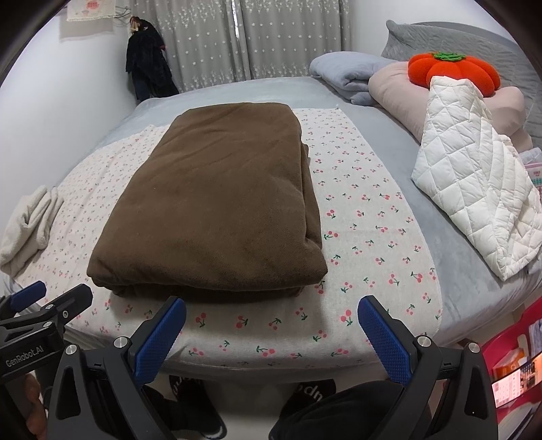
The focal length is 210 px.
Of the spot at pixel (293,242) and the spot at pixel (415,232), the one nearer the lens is the spot at pixel (293,242).
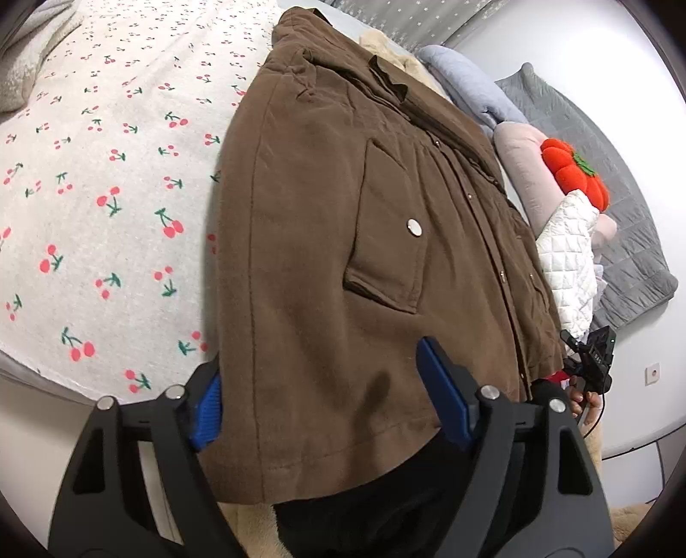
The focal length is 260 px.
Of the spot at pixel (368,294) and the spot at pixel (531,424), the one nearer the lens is the spot at pixel (531,424).
